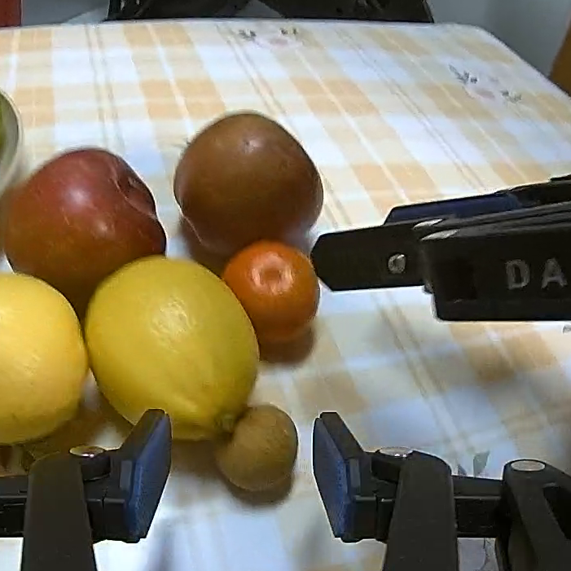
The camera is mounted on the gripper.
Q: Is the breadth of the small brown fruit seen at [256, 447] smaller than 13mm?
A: No.
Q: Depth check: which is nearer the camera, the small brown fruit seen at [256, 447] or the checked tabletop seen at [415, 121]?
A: Should be the small brown fruit.
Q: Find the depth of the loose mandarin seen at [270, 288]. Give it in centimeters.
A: Roughly 22.8cm.
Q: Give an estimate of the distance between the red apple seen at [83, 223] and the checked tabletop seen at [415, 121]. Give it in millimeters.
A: The distance is about 272mm.
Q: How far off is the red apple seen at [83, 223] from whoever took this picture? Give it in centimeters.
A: 20.8cm.
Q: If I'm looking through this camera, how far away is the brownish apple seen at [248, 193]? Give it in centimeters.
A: Roughly 24.5cm.
